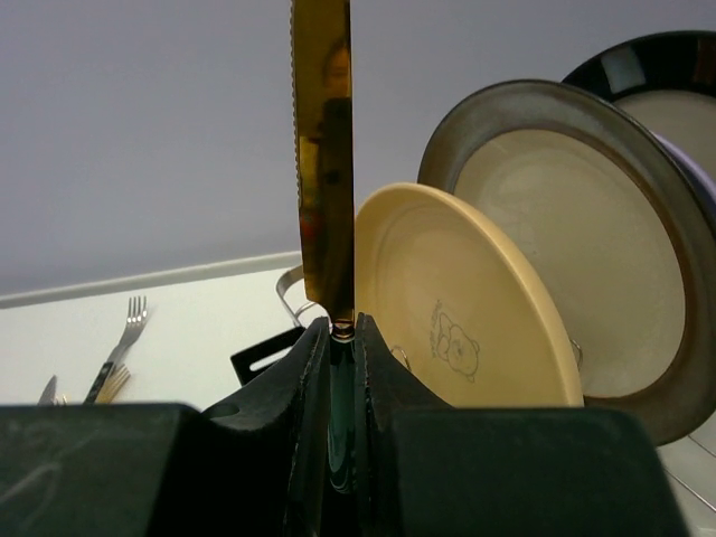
Input: How far apart, point to point, are point (695, 231) and the gold-bladed knife seen at (322, 145)?
A) 171 mm
B) 319 mm
C) 593 mm
Output: A)
Input: depth of the gold-bladed knife seen at (322, 145)
A) 100 mm
B) 148 mm
Output: A)
Input: How much depth separates point (434, 366) from point (484, 77)?
A) 47 mm
B) 123 mm
C) 199 mm
D) 76 mm
Output: C)
Input: Which of the two, point (695, 231) or point (223, 167), is further from the camera?
A) point (223, 167)
B) point (695, 231)
Output: A)
Input: Please compare point (543, 382) and point (269, 124) and say which is nearer to the camera.
A) point (543, 382)
B) point (269, 124)
Output: A)
Input: distance point (484, 77) and point (19, 198)
A) 856 mm
B) 1211 mm
C) 605 mm
Output: C)
Input: At what distance from the camera does point (19, 198) appear?
A) 817 mm
B) 575 mm
C) 405 mm
Output: B)
